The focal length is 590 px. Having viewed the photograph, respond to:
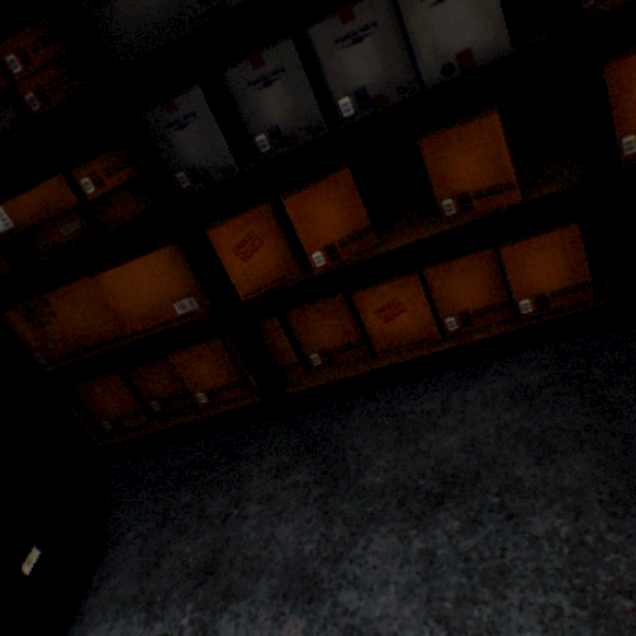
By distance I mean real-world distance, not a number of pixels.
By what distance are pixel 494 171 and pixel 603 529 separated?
3.33ft

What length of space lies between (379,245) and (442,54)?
60 cm

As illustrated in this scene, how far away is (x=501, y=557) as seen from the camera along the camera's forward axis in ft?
4.92

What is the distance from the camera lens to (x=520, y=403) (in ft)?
6.35

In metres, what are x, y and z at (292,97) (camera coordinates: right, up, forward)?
(-0.09, 0.65, 1.79)

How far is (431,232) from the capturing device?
195cm

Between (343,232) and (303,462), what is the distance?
2.65 feet

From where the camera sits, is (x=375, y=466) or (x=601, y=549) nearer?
(x=601, y=549)

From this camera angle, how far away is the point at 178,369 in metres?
2.35

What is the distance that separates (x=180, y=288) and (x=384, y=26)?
3.52 ft

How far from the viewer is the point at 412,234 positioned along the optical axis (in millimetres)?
1995

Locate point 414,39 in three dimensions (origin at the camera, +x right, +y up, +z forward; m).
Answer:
(0.25, 0.75, 1.67)

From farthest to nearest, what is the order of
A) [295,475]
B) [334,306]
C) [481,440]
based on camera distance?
1. [334,306]
2. [295,475]
3. [481,440]

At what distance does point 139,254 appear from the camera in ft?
6.84

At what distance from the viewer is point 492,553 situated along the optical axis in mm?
1519

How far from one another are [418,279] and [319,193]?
448 mm

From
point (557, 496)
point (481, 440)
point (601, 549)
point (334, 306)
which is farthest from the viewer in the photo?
point (334, 306)

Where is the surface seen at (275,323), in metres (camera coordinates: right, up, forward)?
(-0.17, -0.02, 2.23)

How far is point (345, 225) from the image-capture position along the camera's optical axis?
200 centimetres

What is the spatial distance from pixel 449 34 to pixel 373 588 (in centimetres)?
148

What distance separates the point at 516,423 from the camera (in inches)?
73.5

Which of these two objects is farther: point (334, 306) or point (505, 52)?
point (334, 306)

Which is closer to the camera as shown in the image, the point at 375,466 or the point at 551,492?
the point at 551,492
